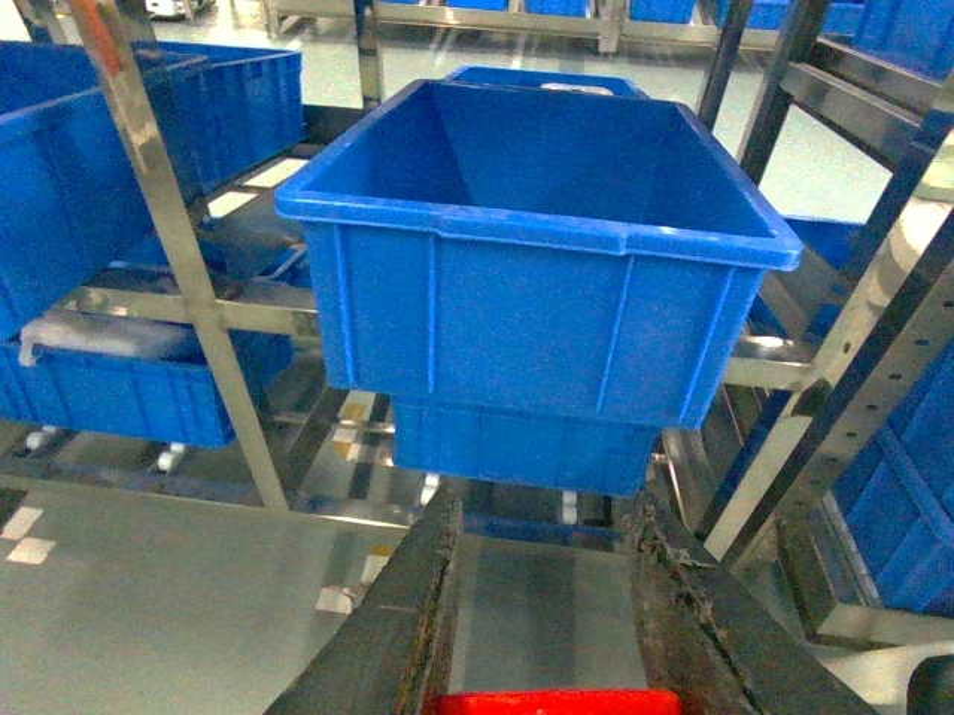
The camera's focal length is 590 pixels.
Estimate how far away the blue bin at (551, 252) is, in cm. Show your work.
Real size ≈ 31.3 cm
Endpoints: (304, 228), (762, 273)
Apparent size = √((762 − 304)² + (273 − 228)²) = 460 px
Distance from the camera = focal length × real size ÷ apparent size = 590 × 31.3 ÷ 460 = 40.1 cm
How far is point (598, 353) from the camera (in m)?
0.444
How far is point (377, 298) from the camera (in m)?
0.437
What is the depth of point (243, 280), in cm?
65.2
